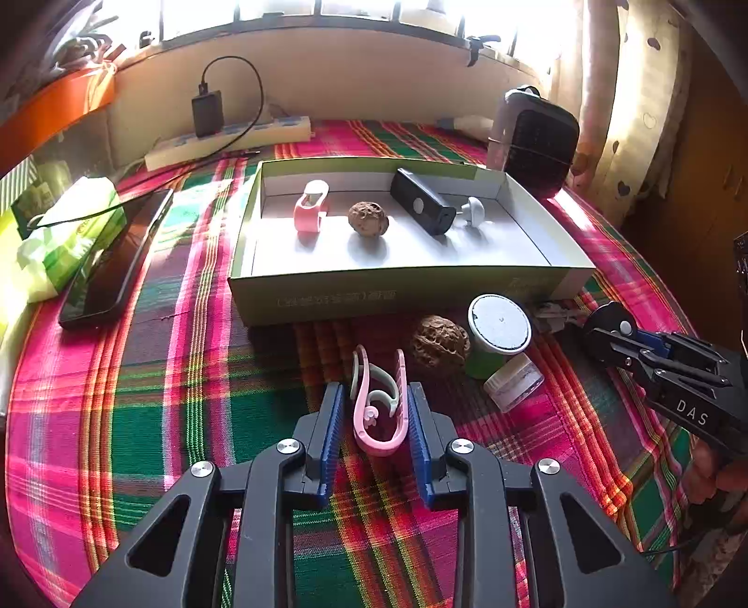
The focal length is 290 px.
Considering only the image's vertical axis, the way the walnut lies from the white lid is up.
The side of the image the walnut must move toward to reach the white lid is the right.
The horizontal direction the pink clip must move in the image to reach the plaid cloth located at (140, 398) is left.
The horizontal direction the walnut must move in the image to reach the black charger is left.
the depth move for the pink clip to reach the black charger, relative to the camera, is farther
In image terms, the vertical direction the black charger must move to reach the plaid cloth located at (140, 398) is down.
